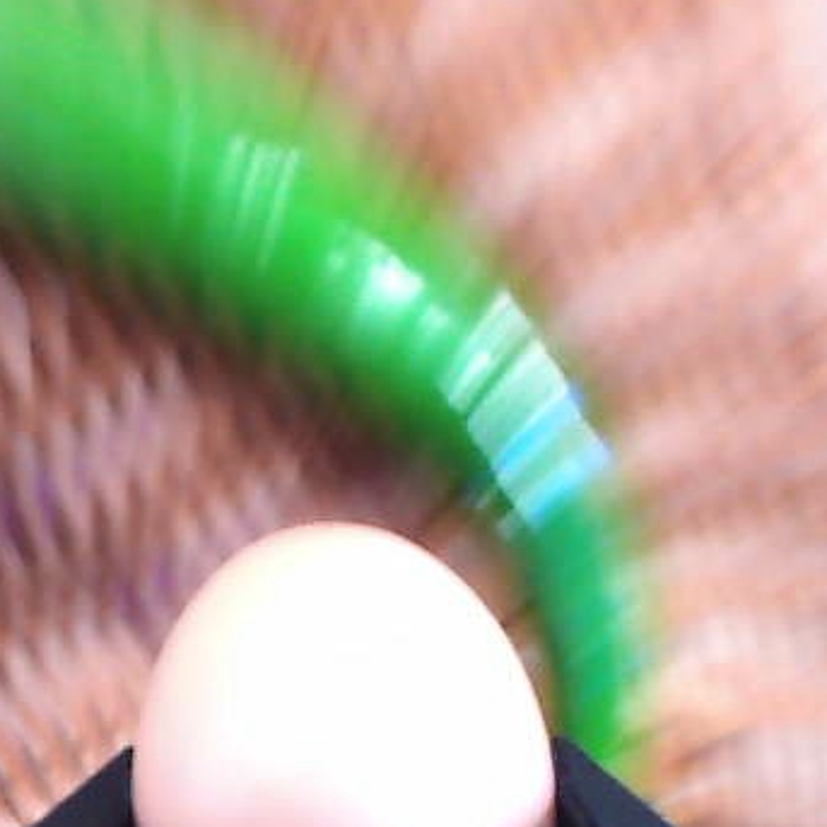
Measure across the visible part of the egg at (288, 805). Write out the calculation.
Actual span ≈ 3.8 cm
Endpoints: (136, 805), (550, 805)
Span in the image = 550 - 136 = 414 px
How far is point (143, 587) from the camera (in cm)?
16.2
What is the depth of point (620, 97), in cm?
16.9
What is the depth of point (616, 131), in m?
0.169
